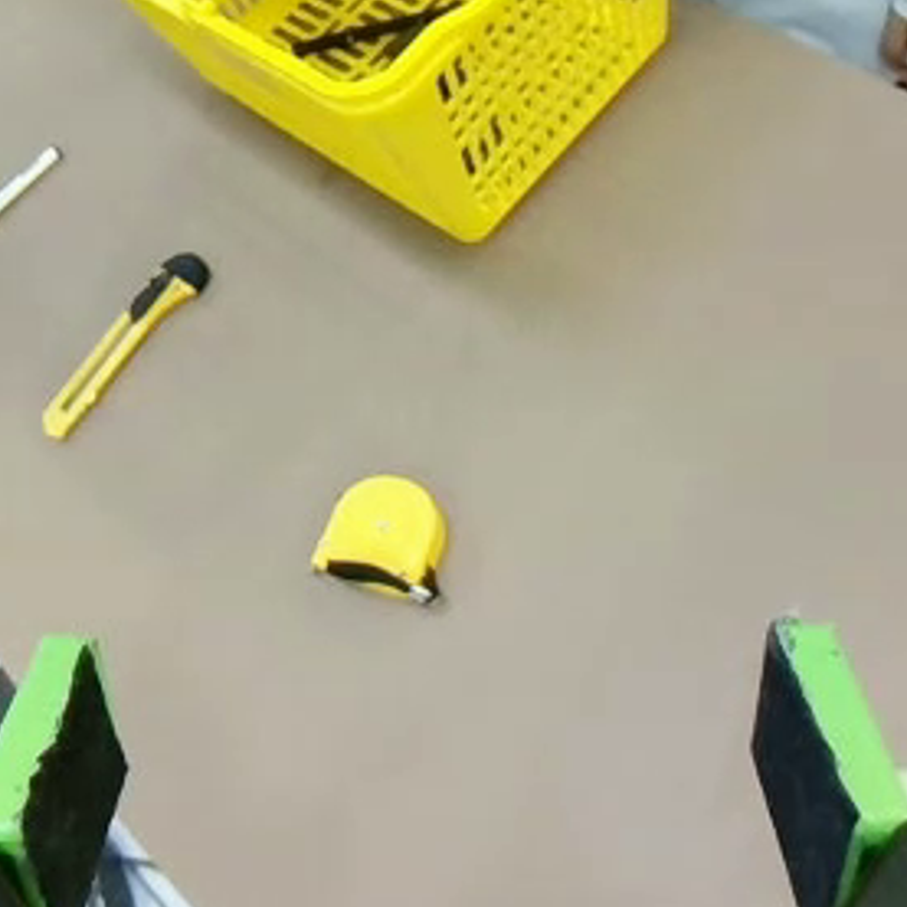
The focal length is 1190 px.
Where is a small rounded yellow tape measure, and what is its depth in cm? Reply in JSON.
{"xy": [384, 538], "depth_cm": 58.7}
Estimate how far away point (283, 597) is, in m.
0.61
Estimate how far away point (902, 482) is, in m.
0.55
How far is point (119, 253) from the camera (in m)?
0.78
